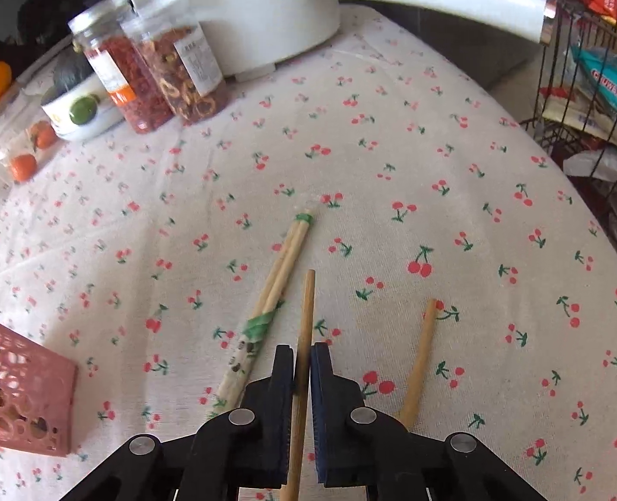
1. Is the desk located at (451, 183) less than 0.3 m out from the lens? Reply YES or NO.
YES.
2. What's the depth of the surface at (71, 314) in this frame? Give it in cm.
Somewhere near 18.6 cm.
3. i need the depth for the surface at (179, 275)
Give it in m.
About 0.186 m from the camera.
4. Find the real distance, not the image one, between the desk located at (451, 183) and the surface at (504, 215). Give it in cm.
It's about 3.9 cm.
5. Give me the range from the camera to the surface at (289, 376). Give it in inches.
3.8 in or so.
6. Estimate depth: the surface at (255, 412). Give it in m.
Looks like 0.076 m.
